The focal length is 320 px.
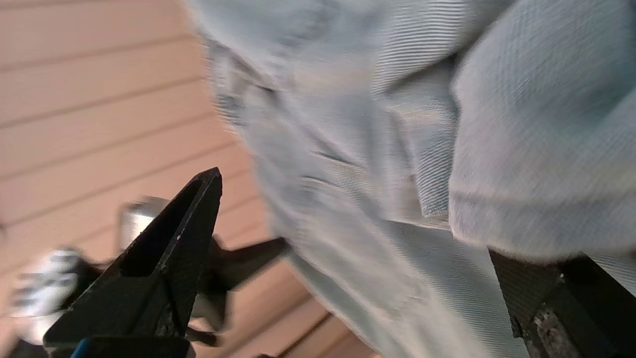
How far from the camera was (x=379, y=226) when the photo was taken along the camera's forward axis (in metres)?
0.261

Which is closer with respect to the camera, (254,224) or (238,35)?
(238,35)

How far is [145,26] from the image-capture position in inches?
30.86

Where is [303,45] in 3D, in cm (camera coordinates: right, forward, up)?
(-1.2, 22.5, 9.5)

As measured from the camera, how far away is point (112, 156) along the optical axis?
840 mm

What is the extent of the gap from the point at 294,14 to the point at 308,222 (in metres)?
0.196

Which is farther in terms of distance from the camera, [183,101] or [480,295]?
[183,101]

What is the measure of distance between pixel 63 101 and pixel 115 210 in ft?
0.986

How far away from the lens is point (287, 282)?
124.4 cm

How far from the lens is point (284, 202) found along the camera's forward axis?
0.354 metres

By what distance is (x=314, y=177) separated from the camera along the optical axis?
0.318 m

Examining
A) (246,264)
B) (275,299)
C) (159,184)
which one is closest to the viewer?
(246,264)

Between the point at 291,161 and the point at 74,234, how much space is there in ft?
2.725

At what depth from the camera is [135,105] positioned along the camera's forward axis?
2.729 feet

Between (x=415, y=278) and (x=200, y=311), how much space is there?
198 millimetres

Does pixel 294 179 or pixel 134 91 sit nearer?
pixel 294 179

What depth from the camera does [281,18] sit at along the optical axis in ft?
0.808

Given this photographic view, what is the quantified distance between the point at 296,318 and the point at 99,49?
1.079m

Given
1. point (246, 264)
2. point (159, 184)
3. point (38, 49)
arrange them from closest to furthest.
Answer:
point (246, 264), point (38, 49), point (159, 184)

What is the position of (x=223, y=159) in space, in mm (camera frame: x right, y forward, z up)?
(-299, 998, 67)

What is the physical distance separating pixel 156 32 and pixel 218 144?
335 mm

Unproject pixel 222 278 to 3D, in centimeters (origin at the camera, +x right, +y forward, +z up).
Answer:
(-9.5, 31.3, -9.5)

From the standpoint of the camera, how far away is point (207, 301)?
30.0 centimetres
